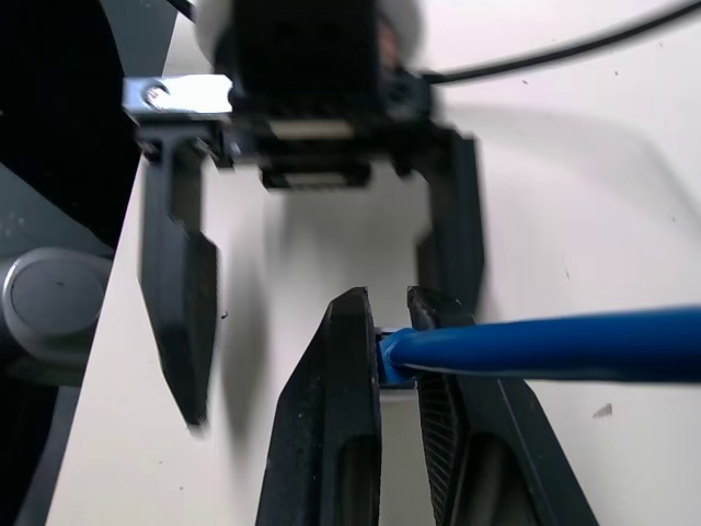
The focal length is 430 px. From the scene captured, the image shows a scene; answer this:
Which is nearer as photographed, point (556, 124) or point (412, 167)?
point (412, 167)

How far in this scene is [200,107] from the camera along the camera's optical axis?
0.114 metres

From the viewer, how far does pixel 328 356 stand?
0.231ft

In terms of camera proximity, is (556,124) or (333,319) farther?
(556,124)

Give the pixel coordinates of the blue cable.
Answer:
(548, 345)

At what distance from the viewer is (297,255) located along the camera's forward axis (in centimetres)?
16.1

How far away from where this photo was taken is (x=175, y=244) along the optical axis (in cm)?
10.4

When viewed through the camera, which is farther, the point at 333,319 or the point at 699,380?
the point at 333,319

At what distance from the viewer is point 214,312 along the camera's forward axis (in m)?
0.121

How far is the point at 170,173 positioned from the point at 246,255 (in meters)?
0.055

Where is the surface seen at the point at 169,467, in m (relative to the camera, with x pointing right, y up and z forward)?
(-0.053, -0.062, 0.130)

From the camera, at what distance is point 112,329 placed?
0.153m

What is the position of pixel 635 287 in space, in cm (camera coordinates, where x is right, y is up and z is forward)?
(10.3, -0.9, 15.1)

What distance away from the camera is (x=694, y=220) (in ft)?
0.528

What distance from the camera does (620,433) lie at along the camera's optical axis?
12.5cm

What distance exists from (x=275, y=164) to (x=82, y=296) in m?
0.238

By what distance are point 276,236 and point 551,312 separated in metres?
0.102

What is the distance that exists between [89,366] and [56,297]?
0.598 ft
